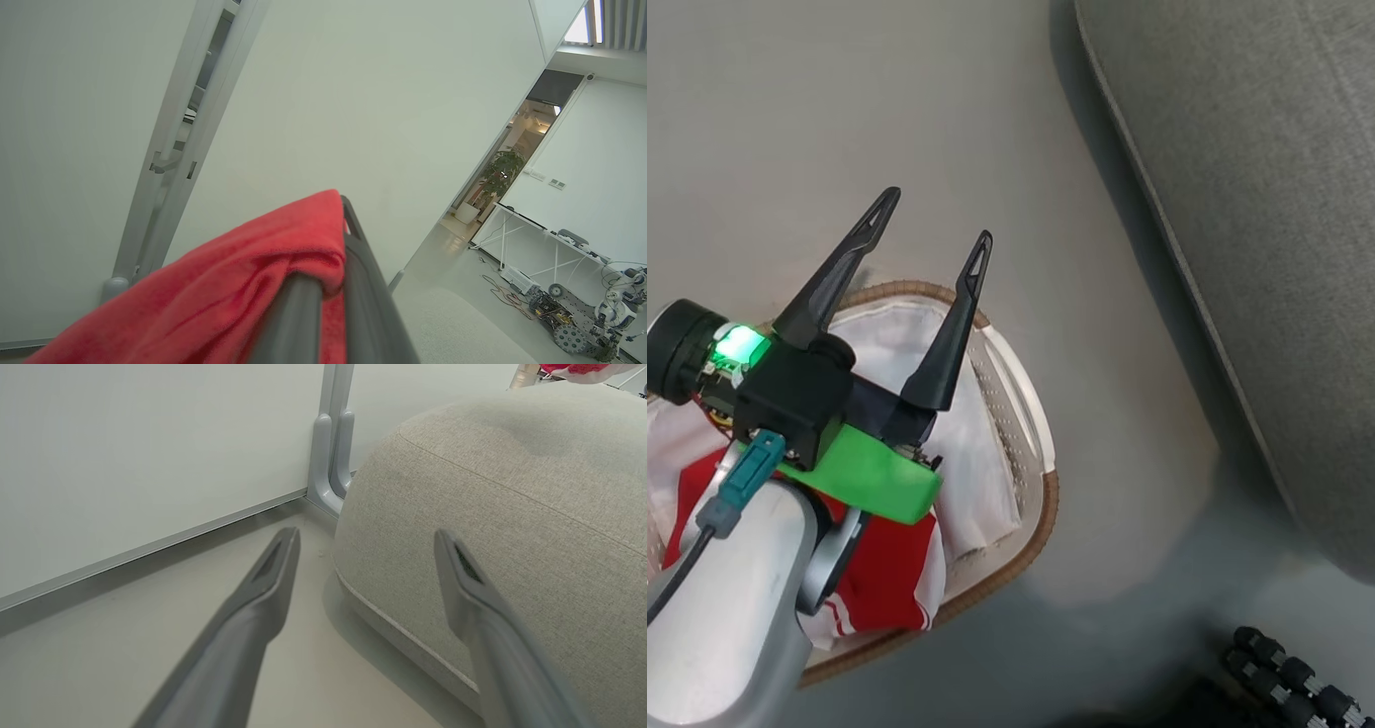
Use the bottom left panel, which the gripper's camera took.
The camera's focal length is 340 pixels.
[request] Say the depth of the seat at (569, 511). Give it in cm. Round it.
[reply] 27
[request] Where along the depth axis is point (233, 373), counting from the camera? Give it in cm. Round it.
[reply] 47
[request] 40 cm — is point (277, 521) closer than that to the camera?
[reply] No
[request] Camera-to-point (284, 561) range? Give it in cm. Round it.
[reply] 9
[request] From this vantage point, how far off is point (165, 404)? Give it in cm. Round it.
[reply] 43
